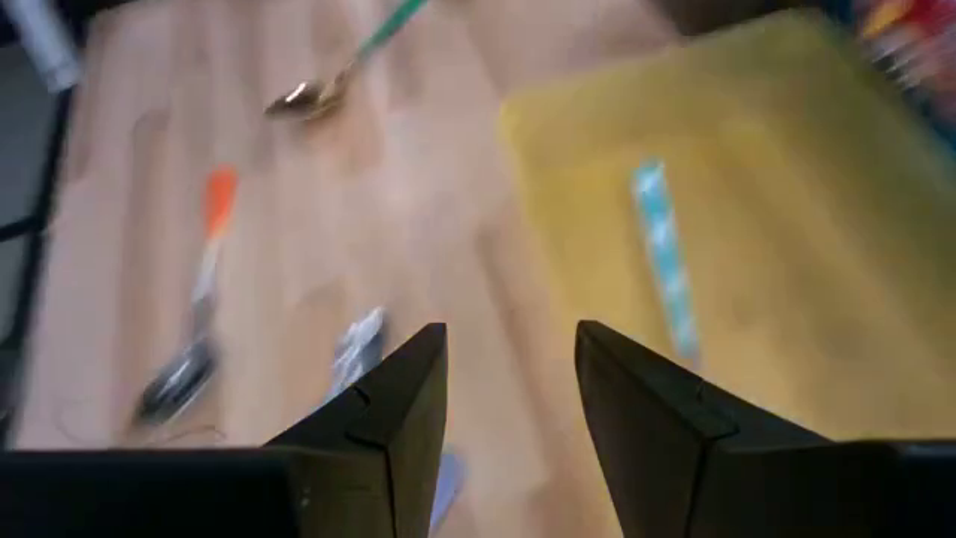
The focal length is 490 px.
### The teal-handled spoon located at (317, 96) — left of the gripper or not?
Yes

### How far must the end effector move forward until its tips are level with the teal-handled spoon located at (317, 96) (millimetres)? Use a full sentence.
Along where the gripper points, the separation between its tips and the teal-handled spoon located at (317, 96) is 315 mm.

### In the wrist image, what vertical offset does the teal-handled spoon located at (317, 96) have from the end effector's pointing axis (millimetres)? Use a full sentence.
In tool coordinates, the vertical delta from the gripper's pointing axis to the teal-handled spoon located at (317, 96) is 48 mm up.

